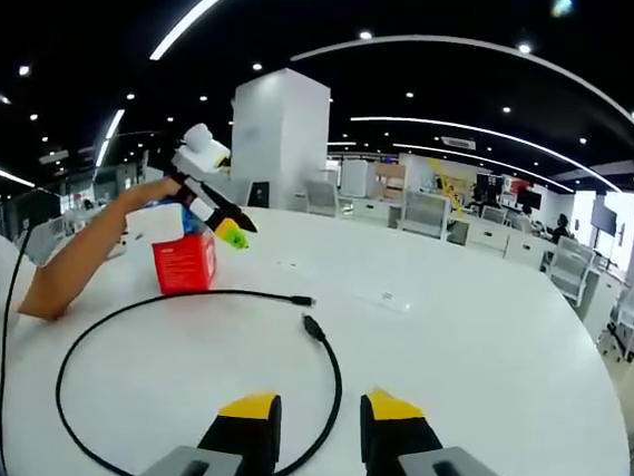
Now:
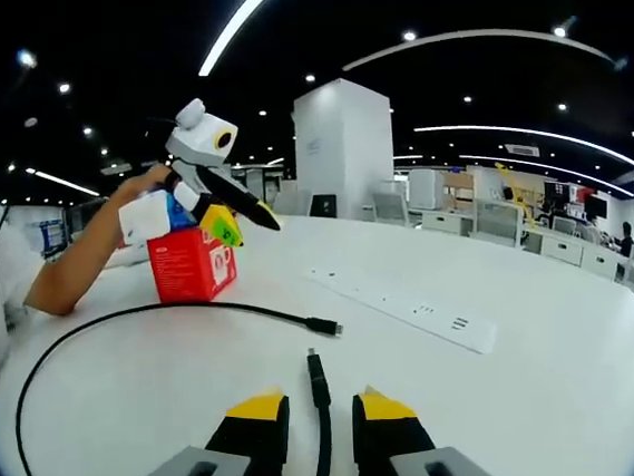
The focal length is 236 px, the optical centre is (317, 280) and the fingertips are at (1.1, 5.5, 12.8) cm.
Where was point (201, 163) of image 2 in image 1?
[205, 180]
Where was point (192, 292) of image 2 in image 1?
[192, 284]
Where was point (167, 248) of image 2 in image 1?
[173, 249]
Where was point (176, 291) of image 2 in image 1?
[178, 284]
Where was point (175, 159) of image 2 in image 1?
[186, 177]
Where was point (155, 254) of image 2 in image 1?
[160, 254]
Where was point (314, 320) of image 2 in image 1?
[296, 297]
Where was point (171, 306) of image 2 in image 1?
[172, 296]
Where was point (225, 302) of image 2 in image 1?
[219, 289]
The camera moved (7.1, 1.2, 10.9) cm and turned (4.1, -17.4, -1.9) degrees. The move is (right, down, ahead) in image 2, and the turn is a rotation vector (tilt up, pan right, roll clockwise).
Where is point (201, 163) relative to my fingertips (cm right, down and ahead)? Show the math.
Same point in image 1: (205, 180)
Lens distortion: noticeable, but triangulation still works here
Corrected for the turn = (205, 180) rotated by (-4.1, 17.4, 1.9) degrees = (288, 205)
Disparity in x = 288 - 201 = 87 px
Pixels from centre = 288 - 317 = -29 px
Depth = (focal length * move right - pixels from centre * move ahead) / disparity = (236 * 7.1 - (-29) * 10.9) / 87 = (1675.6 - (-316.1)) / 87 = 1991.7 / 87 = 22.9 cm
Right of the camera ~ -13.7 cm
Down from the camera ~ -13.8 cm
From the fingertips = (right, down, depth) - fingertips = (-13.7, -13.8, 22.9) - (1.1, 5.5, 12.8) = (-14.8, -19.3, 10.1) cm
Would the fingertips close on that exact spot? no
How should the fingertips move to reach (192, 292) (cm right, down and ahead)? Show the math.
Same point in image 1: (192, 284)
Lens distortion: noticeable, but triangulation still works here
Corrected for the turn = (192, 284) rotated by (-4.1, 17.4, 1.9) degrees = (273, 297)
Disparity in x = 273 - 192 = 81 px
Pixels from centre = 273 - 317 = -44 px
Depth = (focal length * move right - pixels from centre * move ahead) / disparity = (236 * 7.1 - (-44) * 10.9) / 81 = (1675.6 - (-479.6)) / 81 = 2155.2 / 81 = 26.6 cm
Right of the camera ~ -15.7 cm
Down from the camera ~ 1.5 cm
From the fingertips = (right, down, depth) - fingertips = (-15.7, 1.5, 26.6) - (1.1, 5.5, 12.8) = (-16.8, -4.0, 13.8) cm
Would the fingertips close on that exact spot? no
